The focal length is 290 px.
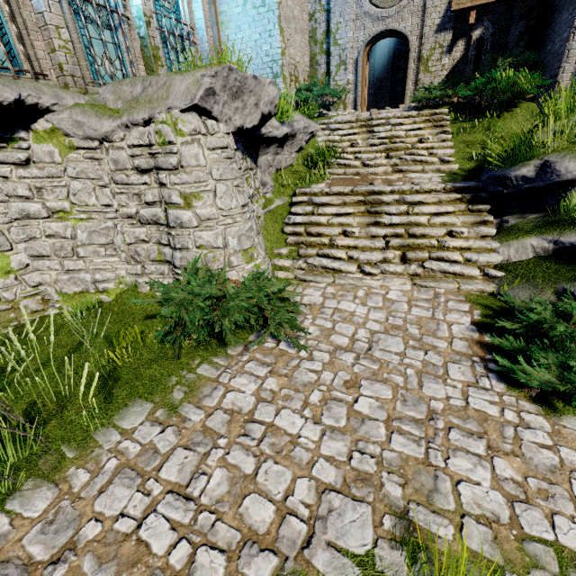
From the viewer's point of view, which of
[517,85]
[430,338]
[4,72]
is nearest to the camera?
[430,338]

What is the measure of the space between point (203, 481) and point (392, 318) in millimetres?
3958

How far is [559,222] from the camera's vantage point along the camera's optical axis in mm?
5625

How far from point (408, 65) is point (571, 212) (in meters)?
10.1

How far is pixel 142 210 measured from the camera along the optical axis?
5.67 metres

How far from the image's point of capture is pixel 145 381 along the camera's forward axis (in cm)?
411

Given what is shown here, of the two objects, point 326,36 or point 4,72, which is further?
point 326,36

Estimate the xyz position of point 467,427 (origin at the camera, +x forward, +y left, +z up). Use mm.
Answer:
(3461, -2158, -1682)

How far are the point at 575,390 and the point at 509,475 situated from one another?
1732 millimetres

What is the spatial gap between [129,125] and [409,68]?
12.2 m

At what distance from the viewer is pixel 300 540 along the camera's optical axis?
8.21 ft

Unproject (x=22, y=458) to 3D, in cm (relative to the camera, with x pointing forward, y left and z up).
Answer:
(313, 288, -186)

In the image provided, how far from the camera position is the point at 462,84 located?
400 inches

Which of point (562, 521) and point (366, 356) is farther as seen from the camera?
point (366, 356)

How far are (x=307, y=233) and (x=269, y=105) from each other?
2965 millimetres

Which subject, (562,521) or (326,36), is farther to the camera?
(326,36)

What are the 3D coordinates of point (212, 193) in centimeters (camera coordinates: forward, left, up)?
(523, 136, 172)

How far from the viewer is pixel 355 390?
3.97m

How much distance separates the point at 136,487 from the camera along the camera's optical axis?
2869 millimetres

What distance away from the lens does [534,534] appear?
2541 millimetres

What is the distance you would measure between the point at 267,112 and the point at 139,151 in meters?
2.87

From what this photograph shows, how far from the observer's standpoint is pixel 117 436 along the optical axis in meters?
3.36

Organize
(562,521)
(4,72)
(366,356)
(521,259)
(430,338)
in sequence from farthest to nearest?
(4,72)
(521,259)
(430,338)
(366,356)
(562,521)
